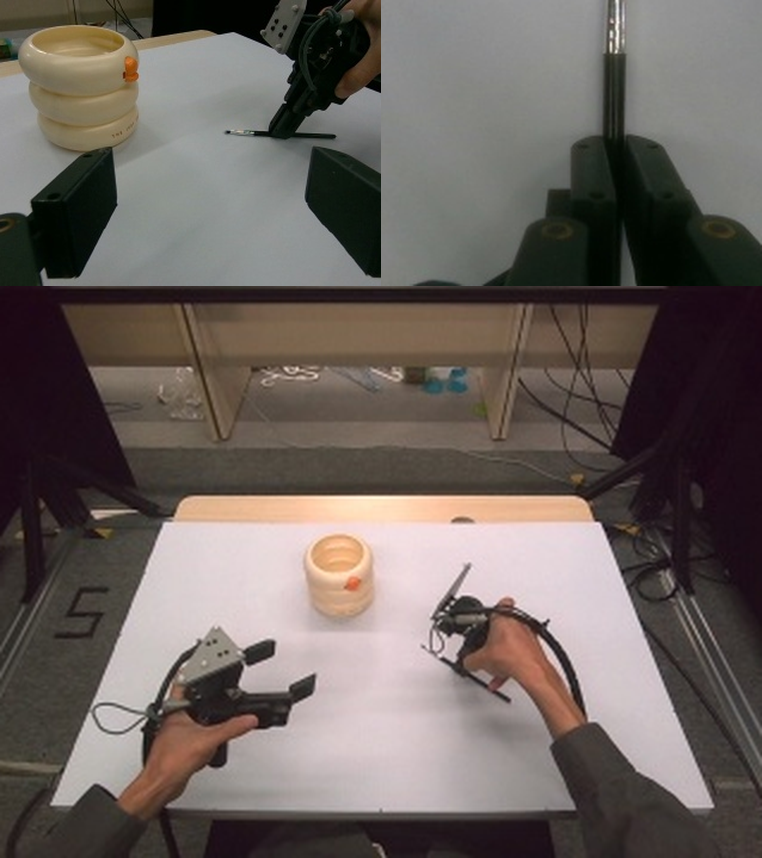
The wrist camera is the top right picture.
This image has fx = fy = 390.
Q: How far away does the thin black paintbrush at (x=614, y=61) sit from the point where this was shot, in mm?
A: Approximately 106 millimetres.
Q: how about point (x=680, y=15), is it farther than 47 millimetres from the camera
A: Yes.
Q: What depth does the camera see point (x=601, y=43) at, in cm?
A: Approximately 10.7 centimetres.
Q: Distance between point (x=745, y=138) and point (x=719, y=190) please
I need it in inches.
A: Approximately 0.6 inches.
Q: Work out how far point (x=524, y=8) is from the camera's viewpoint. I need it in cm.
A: Approximately 10.7 centimetres.
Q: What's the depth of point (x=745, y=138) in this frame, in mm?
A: Approximately 107 millimetres.
